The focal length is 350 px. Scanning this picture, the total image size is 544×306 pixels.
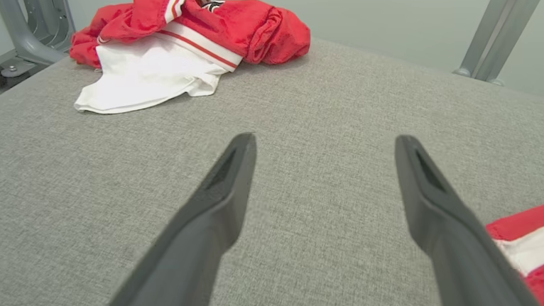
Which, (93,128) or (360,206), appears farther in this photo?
(93,128)

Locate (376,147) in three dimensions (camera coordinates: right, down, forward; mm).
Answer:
(85, -5, 273)

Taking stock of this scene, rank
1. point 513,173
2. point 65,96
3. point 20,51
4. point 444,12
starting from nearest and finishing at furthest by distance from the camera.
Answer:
point 513,173
point 65,96
point 444,12
point 20,51

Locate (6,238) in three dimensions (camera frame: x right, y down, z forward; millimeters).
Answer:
(-150, 49, 217)

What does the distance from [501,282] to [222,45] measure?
11.81 inches

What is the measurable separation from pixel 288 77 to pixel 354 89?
67 mm

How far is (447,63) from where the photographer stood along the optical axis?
2.214 ft

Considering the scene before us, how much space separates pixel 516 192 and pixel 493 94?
0.544 feet

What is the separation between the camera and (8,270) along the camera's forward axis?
8.04 inches

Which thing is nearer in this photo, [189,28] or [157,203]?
[157,203]

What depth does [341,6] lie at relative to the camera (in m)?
0.680

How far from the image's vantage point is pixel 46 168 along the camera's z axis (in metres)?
0.254

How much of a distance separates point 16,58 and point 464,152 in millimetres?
993

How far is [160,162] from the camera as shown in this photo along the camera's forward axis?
25.6cm

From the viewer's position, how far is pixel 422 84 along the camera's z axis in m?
0.361

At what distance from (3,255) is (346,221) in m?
0.197

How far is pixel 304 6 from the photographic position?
27.88 inches

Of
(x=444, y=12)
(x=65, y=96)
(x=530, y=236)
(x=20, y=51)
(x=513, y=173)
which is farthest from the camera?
(x=20, y=51)

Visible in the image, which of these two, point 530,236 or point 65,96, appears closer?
point 530,236

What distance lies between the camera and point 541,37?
0.570 metres

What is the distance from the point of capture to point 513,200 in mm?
239

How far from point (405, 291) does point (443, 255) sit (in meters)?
0.142

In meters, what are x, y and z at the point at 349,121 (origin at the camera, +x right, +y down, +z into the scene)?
(0.068, -0.028, 0.295)
